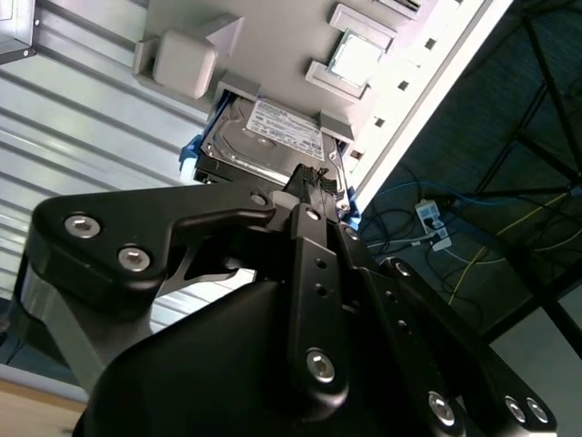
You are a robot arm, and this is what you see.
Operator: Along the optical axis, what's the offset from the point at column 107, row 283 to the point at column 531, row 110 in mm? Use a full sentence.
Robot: The difference in camera distance, the point at column 531, row 110 minus the point at column 107, row 283, is 1046 mm.
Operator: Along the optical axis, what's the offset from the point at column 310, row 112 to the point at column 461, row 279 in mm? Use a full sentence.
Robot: The difference in camera distance, the point at column 461, row 279 minus the point at column 310, row 112, is 1162 mm.
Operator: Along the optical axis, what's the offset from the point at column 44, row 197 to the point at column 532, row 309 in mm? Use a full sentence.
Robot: The difference in camera distance, the point at column 532, row 309 minus the point at column 44, row 197, is 1107 mm.
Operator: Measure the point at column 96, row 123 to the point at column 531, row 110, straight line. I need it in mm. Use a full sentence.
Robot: The 3D distance between the point at column 96, row 123 and the point at column 531, row 110 comes to 1234 mm.
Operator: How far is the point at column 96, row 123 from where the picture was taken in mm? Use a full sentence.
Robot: Relative to the camera, the point at column 96, row 123 sits at a depth of 363 mm.
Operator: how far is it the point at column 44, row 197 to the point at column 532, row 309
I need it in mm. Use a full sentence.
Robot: The straight-line distance between the point at column 44, row 197 and the point at column 532, row 309 is 1775 mm.
